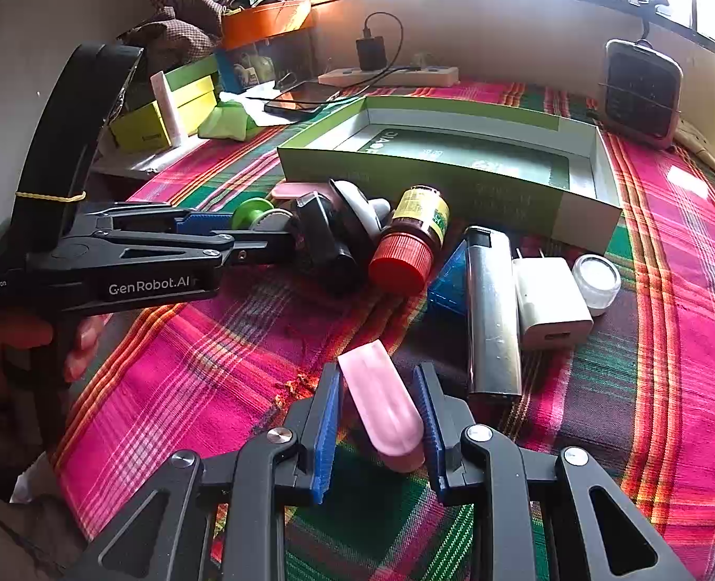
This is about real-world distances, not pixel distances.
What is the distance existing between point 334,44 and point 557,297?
2.527 ft

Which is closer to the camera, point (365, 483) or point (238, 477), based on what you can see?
point (238, 477)

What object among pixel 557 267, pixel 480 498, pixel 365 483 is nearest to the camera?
pixel 480 498

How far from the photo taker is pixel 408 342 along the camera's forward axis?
14.2 centimetres

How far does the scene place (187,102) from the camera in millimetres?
491

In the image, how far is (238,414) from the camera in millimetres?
130

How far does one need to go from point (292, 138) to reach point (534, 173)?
0.199 m

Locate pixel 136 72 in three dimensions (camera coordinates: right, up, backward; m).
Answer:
(-0.476, 0.459, -0.446)

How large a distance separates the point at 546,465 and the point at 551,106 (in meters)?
0.490

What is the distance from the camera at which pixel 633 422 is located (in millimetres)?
91

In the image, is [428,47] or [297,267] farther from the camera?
[428,47]

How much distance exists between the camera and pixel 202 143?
17.38 inches

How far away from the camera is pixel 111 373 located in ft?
0.511

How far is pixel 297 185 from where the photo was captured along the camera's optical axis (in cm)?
21.2

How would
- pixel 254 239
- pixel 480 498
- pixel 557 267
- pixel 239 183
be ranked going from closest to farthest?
pixel 480 498
pixel 557 267
pixel 254 239
pixel 239 183

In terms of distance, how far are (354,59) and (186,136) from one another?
16.28 inches

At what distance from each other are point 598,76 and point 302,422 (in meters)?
0.658

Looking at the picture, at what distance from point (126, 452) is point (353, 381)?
13.1 centimetres

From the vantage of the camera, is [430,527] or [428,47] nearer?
[430,527]

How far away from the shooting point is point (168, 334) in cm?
16.8

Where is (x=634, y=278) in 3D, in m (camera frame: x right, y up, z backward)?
(0.162, 0.008, -0.139)

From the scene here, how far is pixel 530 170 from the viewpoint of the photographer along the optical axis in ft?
0.730

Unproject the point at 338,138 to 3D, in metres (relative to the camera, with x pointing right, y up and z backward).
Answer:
(-0.020, 0.150, -0.294)
